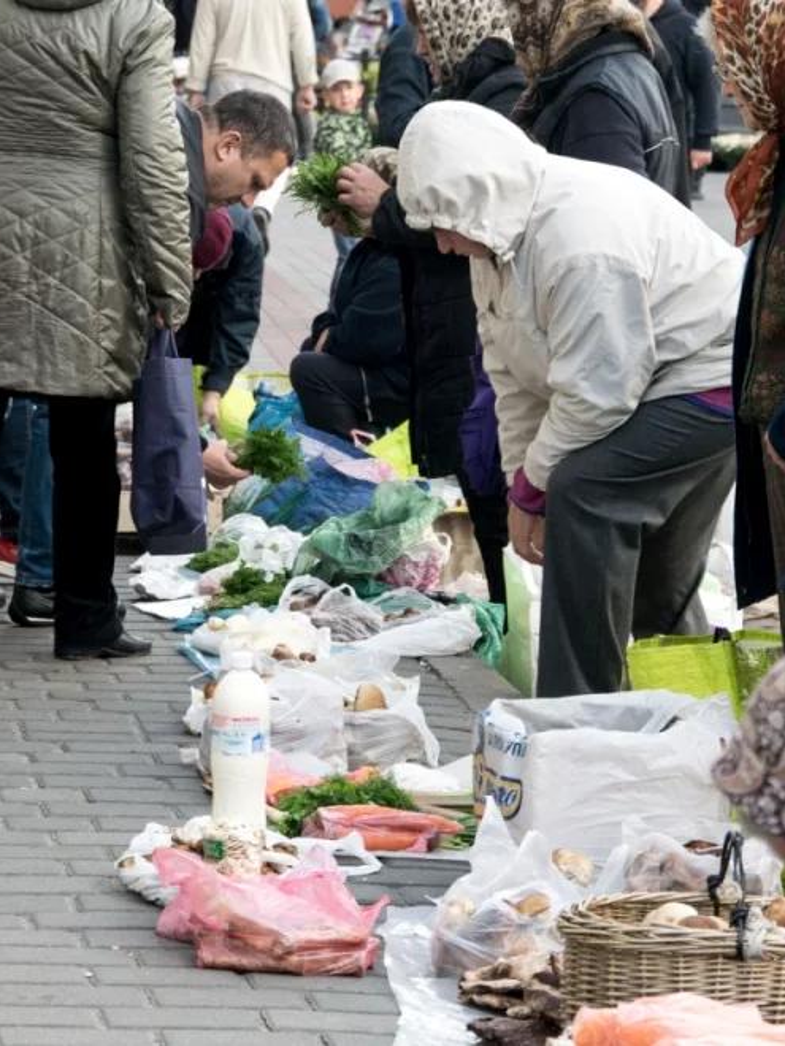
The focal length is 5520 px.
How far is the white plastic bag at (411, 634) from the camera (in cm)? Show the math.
Edge pixels: (351, 647), (479, 626)
Physical size ≈ 37.2 cm
Apparent size = √((479 − 351)² + (647 − 626)²) = 130 px
Distance from the camera = focal length × physical size / apparent size = 5520 × 37.2 / 130 = 1579.6 cm
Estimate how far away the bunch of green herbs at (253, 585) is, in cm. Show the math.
Edge pixels: (210, 607), (287, 574)
Physical size ≈ 25.8 cm
Apparent size = √((287 − 210)² + (607 − 574)²) = 84 px
Distance from the camera = focal length × physical size / apparent size = 5520 × 25.8 / 84 = 1695.4 cm
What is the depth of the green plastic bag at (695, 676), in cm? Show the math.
Edge pixels: (627, 656), (783, 653)
Physical size ≈ 33.6 cm
Apparent size = √((783 − 627)² + (656 − 653)²) = 156 px
Distance from the camera = focal length × physical size / apparent size = 5520 × 33.6 / 156 = 1188.9 cm
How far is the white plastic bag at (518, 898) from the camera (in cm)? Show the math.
Edge pixels: (529, 832), (457, 978)
Physical size ≈ 30.3 cm
Apparent size = √((529 − 457)² + (978 − 832)²) = 163 px
Distance from the camera = focal length × physical size / apparent size = 5520 × 30.3 / 163 = 1026.1 cm
